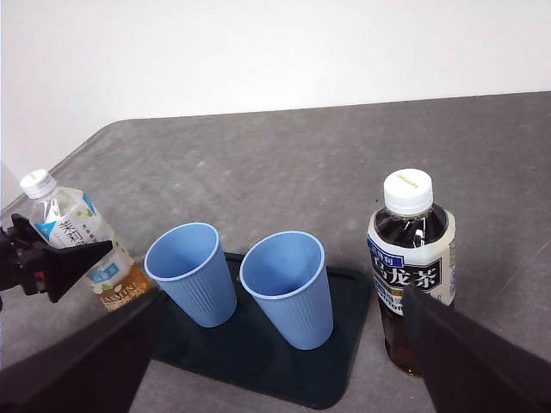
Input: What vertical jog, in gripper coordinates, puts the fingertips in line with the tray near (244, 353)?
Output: 9.0 inches down
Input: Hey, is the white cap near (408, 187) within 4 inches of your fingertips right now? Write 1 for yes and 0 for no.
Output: 0
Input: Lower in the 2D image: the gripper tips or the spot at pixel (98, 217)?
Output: the gripper tips
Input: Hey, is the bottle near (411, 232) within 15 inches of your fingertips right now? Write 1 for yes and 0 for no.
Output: 1
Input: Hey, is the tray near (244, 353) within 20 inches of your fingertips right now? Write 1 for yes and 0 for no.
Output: 1
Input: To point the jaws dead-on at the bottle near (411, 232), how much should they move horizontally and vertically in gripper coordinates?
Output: 3.3 inches to the right / 1.5 inches down
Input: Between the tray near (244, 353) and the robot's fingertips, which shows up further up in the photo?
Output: the robot's fingertips
